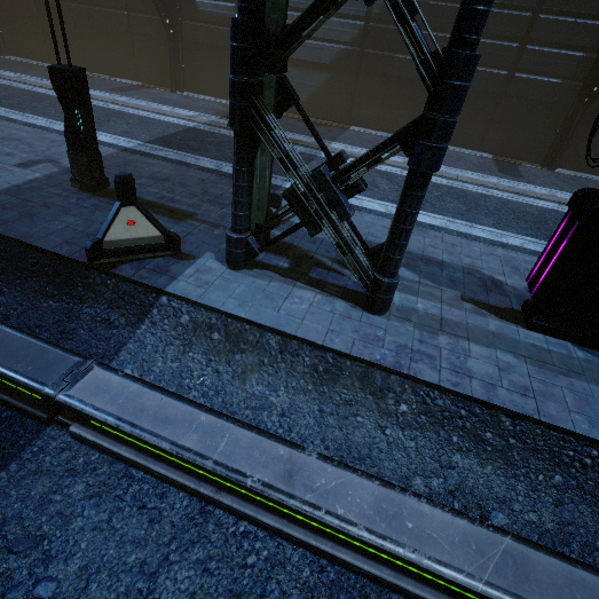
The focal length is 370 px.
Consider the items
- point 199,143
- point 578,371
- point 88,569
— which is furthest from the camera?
point 199,143

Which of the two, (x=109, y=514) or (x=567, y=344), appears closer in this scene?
(x=109, y=514)

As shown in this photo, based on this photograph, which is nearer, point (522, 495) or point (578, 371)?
point (522, 495)

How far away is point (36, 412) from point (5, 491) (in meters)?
0.94

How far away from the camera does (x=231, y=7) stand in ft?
51.6

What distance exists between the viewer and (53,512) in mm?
4212

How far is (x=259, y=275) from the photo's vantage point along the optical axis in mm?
6495

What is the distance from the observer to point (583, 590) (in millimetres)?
3790

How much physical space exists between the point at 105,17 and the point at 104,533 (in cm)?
2308

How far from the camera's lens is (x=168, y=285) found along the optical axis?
5918mm

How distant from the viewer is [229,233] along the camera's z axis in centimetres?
614

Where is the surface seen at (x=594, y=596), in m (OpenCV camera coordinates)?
(2.81, 2.81, 3.77)

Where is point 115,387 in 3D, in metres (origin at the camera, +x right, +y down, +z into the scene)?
(-2.39, 1.13, 4.73)

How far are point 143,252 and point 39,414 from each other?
2922 millimetres

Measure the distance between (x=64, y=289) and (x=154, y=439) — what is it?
3.57 meters

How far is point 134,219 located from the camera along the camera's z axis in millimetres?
6334

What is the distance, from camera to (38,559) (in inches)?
153

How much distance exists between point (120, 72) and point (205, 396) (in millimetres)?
21408

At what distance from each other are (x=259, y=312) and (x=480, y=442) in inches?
139

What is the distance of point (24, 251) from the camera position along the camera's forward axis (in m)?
6.38

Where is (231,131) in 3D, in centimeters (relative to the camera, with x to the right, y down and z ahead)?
(-265, -659, 1383)

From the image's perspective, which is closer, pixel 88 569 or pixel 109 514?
pixel 88 569

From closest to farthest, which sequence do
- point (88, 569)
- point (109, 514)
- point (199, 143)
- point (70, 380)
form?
1. point (88, 569)
2. point (109, 514)
3. point (70, 380)
4. point (199, 143)
